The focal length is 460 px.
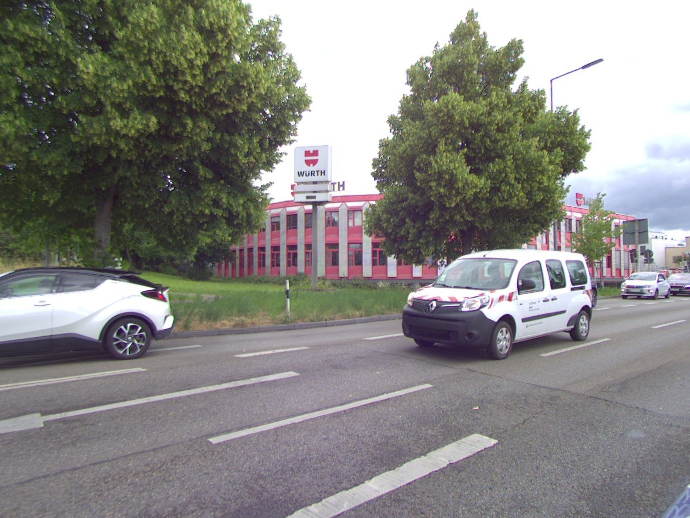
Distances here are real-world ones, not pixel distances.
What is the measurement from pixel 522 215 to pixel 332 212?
70.4 feet

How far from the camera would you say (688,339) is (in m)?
9.55

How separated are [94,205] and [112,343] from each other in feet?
20.0

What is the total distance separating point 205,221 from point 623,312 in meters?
13.4

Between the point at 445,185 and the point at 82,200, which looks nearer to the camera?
the point at 82,200

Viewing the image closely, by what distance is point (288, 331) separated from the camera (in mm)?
11237

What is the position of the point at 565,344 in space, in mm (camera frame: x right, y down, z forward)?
(4132, 1548, 8710)

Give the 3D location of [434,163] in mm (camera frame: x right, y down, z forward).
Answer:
(3218, -3322, 16580)

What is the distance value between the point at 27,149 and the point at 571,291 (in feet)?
38.6

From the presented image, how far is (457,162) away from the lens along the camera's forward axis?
16.1 meters

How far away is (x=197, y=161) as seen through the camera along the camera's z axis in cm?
1084

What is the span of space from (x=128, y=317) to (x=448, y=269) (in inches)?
235

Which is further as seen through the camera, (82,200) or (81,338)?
(82,200)

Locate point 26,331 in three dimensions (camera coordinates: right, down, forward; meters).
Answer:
(-4.77, 1.04, 6.75)

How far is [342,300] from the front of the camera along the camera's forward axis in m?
13.9

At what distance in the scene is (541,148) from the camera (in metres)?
16.7

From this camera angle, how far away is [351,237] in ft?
132

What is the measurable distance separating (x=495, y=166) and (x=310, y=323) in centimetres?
939

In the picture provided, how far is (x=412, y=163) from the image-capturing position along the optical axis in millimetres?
19365

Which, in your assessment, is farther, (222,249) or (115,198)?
(222,249)

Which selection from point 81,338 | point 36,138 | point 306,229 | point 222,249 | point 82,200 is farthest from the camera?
point 222,249

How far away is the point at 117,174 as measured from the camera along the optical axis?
1074 centimetres

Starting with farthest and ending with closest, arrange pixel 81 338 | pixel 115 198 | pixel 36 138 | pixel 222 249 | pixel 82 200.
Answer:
pixel 222 249 → pixel 115 198 → pixel 82 200 → pixel 36 138 → pixel 81 338
